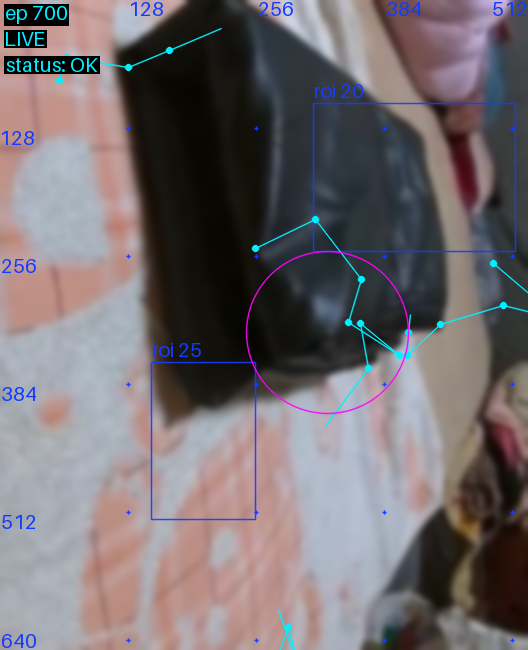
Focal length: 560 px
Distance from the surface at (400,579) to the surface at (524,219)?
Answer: 133.0cm
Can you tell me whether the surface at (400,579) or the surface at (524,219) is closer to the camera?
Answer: the surface at (400,579)
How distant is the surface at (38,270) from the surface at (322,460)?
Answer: 31.8cm
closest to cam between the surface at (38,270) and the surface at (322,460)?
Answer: the surface at (38,270)
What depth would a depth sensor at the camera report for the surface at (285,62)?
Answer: 28.1cm
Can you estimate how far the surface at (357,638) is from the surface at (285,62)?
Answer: 50.7cm
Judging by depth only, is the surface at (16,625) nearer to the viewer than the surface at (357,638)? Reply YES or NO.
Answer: YES
